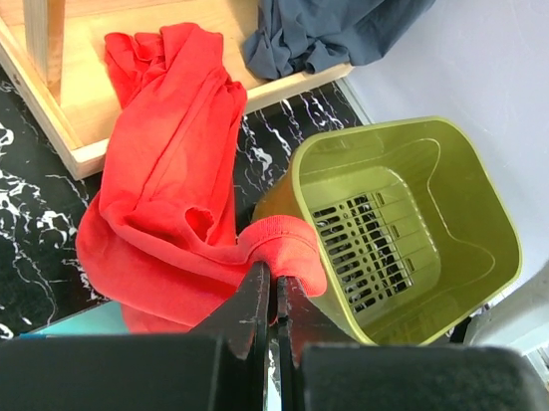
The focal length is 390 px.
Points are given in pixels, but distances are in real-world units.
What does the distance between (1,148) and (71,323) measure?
0.221 metres

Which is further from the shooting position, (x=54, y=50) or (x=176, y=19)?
(x=176, y=19)

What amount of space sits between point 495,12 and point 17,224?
2.459ft

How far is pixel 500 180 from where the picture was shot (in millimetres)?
721

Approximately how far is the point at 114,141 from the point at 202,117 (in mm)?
118

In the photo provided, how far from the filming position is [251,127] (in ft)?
2.115

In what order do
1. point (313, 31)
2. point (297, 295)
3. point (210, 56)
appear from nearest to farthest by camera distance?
point (297, 295) < point (210, 56) < point (313, 31)

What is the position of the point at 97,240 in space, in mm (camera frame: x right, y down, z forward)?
(-178, 35, 390)

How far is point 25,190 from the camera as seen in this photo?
45.2 cm

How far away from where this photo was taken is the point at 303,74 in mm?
667

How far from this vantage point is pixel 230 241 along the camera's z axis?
21.10 inches

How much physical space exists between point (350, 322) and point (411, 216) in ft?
1.243

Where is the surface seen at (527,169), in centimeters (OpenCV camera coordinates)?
(45.1, -6.4, 68.0)

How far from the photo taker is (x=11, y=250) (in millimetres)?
424

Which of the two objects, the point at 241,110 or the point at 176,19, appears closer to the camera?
the point at 241,110

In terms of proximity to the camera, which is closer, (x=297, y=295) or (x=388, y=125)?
(x=297, y=295)

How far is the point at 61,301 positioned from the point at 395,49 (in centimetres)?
71.7

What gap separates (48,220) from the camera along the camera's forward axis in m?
0.452

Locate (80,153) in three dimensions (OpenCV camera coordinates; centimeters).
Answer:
(-22.0, -5.9, 44.3)

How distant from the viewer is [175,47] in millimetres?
555

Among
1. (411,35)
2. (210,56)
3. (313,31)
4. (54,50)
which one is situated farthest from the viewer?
(411,35)

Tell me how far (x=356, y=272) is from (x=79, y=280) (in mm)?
393

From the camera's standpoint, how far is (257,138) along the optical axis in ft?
2.105
